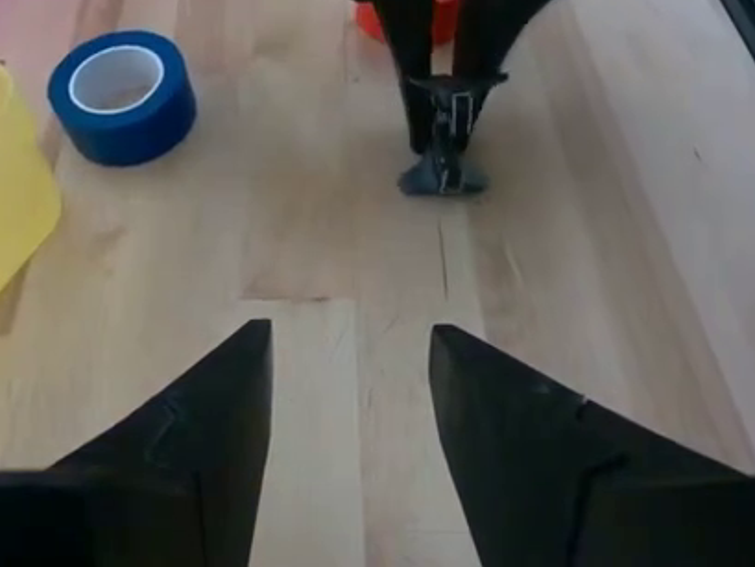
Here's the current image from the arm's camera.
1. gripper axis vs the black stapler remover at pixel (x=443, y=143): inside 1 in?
Nope
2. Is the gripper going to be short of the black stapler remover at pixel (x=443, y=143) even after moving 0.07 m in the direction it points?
Yep
